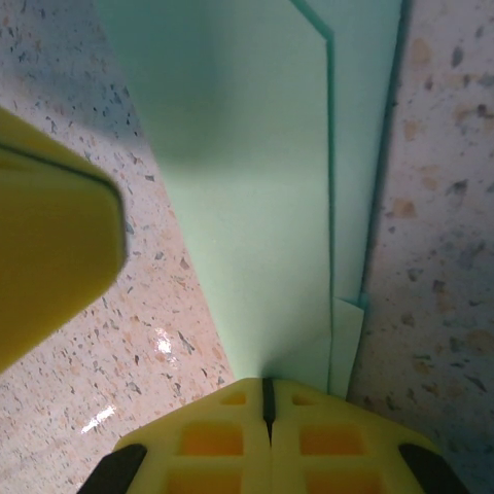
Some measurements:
end effector lateral offset to the mint-green paper sheet at (259, 95):
0.3 cm to the left
gripper-frame up/down to the mint-green paper sheet at (259, 95):
6.5 cm up
the mint-green paper sheet at (259, 95) distance from viewpoint:
7.3 cm
